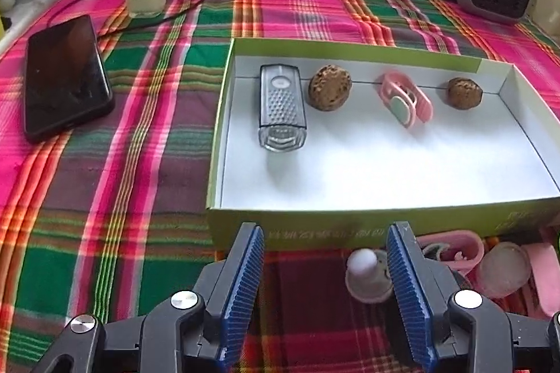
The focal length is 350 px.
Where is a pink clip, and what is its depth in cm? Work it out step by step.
Position in the image: (396, 87)
Edge pixels: (382, 75), (424, 121)
Span in the image = √((424 - 382)² + (121 - 75)²) = 62 px
Real span ≈ 4.6 cm
Distance from the camera = focal length · real span / span in the image = 350 · 4.6 / 62 = 26.0 cm
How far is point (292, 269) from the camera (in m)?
0.16
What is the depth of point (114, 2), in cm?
34.6
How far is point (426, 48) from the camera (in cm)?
34.4
